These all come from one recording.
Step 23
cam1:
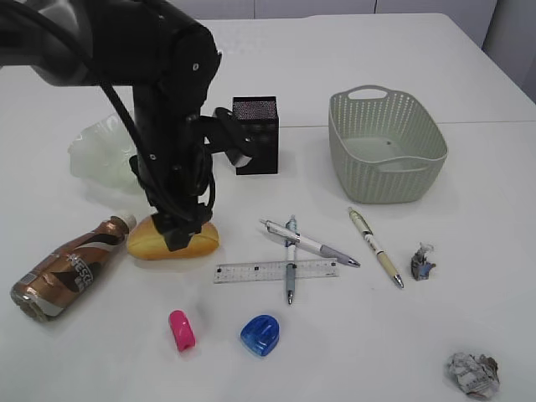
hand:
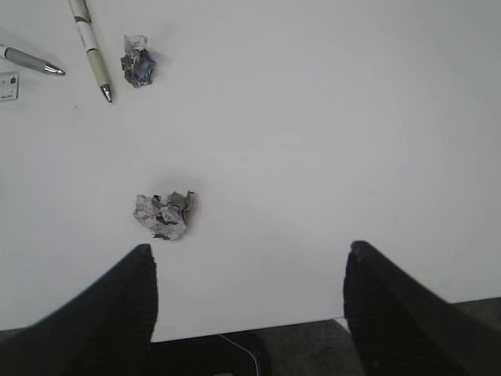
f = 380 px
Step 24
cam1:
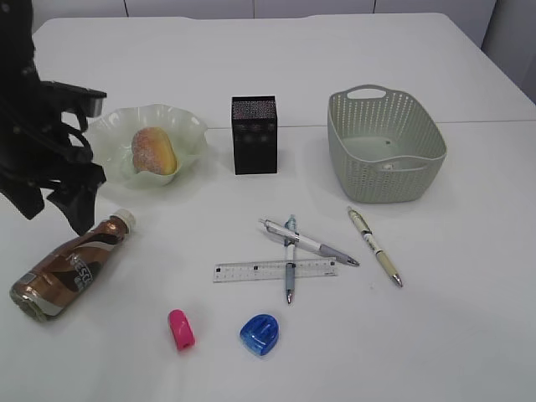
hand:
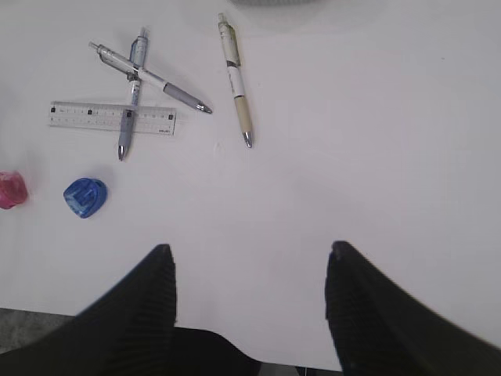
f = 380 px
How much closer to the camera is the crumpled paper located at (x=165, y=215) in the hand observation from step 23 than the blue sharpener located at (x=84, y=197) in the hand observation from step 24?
99 mm
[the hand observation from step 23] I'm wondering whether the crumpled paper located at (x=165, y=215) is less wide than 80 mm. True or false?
true
